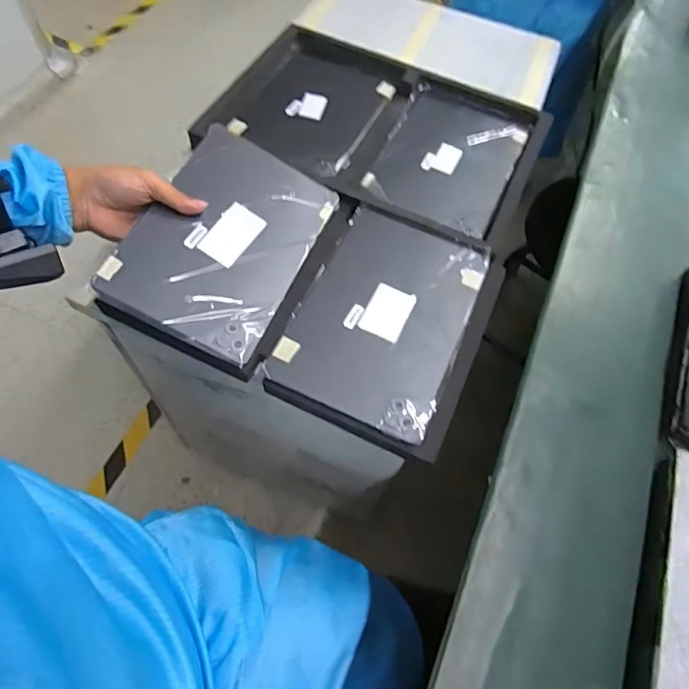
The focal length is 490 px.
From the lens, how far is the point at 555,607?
336 mm

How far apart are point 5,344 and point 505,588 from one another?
3.781 ft

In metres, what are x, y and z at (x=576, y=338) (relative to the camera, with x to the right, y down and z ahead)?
(0.202, -0.005, 0.430)

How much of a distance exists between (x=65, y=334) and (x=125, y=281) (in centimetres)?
80.2

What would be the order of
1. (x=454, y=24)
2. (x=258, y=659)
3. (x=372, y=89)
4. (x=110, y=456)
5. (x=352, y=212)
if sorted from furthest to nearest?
(x=110, y=456) → (x=454, y=24) → (x=372, y=89) → (x=352, y=212) → (x=258, y=659)

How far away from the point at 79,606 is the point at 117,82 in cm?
180.5

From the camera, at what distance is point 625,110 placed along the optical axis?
0.58 m

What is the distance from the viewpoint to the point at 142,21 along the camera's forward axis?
169.4 cm

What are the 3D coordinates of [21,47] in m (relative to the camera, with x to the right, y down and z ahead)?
(-0.888, -0.816, 1.353)

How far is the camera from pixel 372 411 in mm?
481

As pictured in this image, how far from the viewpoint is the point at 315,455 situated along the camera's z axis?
74.9 cm

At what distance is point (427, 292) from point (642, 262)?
0.21 metres

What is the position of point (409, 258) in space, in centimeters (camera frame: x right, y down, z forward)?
(7.6, -10.0, 57.1)

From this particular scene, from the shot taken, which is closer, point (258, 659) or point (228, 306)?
point (258, 659)

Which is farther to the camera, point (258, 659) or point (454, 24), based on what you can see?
point (454, 24)

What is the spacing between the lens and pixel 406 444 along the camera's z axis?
472mm

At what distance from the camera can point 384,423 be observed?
47.4 centimetres

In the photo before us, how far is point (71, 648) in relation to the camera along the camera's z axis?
26.6 cm

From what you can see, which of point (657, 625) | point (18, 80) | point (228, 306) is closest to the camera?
point (657, 625)

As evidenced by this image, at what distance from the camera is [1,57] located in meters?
1.33

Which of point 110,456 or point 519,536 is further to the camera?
point 110,456

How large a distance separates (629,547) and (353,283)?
1.143 ft

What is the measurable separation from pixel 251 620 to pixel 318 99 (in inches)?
25.81
